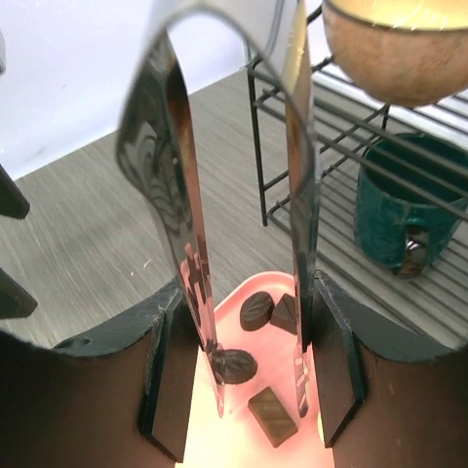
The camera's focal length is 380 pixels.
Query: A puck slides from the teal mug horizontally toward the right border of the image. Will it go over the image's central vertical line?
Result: no
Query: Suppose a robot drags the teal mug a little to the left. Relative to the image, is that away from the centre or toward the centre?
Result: toward the centre
